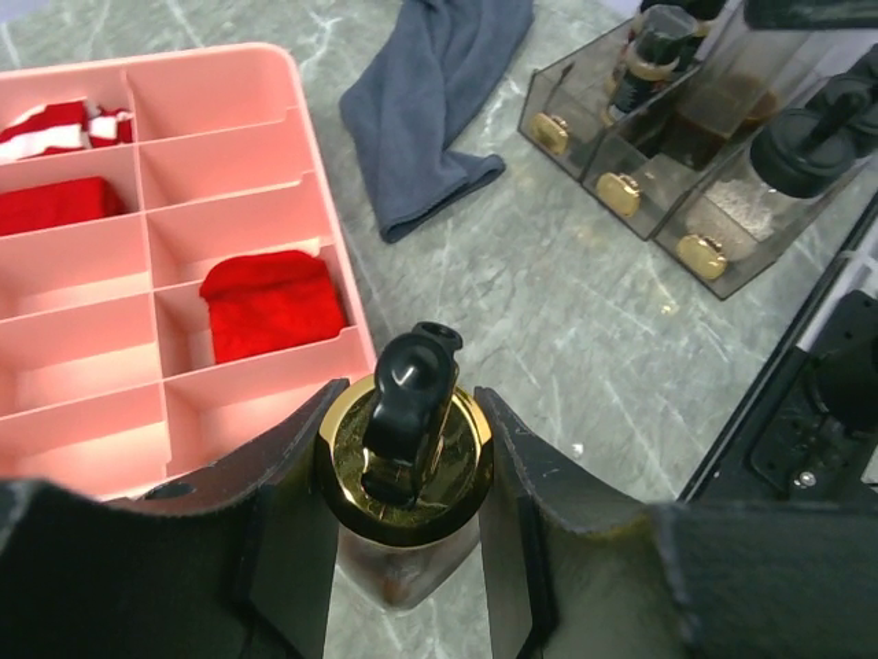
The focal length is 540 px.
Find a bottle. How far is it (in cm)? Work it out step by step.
Location: (650, 58)
Edge pixels: (625, 57), (669, 77)
Size in pixels = sqrt((669 - 625)**2 + (77 - 57)**2) = 48 px
Actual size ~ 3.9 cm
Depth = focal length * actual size / size in pixels = 540 * 3.9 / 48 = 43.9 cm
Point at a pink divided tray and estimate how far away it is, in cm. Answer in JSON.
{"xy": [117, 404], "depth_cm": 30.6}
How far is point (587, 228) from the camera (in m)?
0.455
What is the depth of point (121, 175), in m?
0.375
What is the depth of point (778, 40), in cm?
42.8
